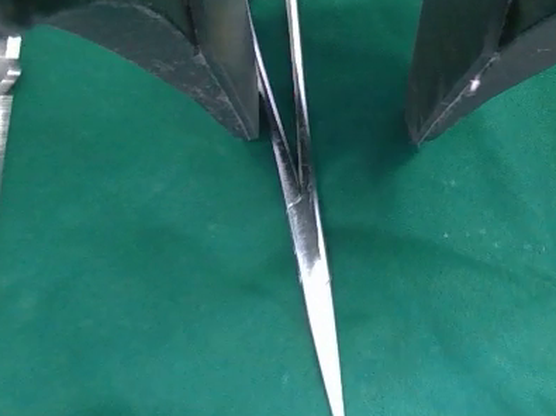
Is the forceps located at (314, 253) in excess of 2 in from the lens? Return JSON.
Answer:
{"value": true}
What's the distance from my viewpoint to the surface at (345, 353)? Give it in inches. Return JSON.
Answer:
{"value_in": 5.3}
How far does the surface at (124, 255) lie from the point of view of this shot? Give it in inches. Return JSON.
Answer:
{"value_in": 5.7}
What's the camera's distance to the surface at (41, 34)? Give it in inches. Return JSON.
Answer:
{"value_in": 6.3}
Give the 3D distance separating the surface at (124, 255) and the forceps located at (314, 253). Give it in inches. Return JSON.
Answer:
{"value_in": 1.9}
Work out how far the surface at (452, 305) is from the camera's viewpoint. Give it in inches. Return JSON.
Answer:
{"value_in": 5.4}
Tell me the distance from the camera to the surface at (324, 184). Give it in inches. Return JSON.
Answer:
{"value_in": 5.7}
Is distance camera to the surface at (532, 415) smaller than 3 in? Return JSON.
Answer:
{"value": false}
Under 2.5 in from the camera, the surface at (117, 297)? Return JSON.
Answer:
{"value": false}
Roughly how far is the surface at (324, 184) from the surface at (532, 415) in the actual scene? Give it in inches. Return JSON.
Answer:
{"value_in": 3.0}
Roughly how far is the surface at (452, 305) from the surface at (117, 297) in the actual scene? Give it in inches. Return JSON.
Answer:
{"value_in": 3.3}
